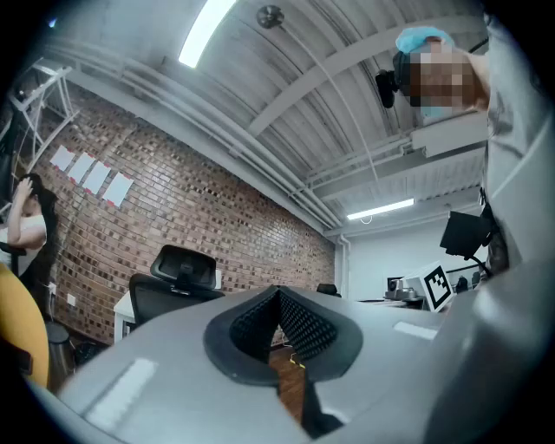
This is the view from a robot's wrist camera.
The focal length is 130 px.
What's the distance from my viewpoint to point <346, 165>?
Maybe 164.0cm.
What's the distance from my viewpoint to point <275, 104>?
Maybe 107.2cm.
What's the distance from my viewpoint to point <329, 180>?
Maybe 201.0cm.
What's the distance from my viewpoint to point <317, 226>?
Maybe 296.5cm.
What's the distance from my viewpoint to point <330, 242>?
Maybe 338.4cm.
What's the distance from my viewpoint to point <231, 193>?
Maybe 158.7cm.
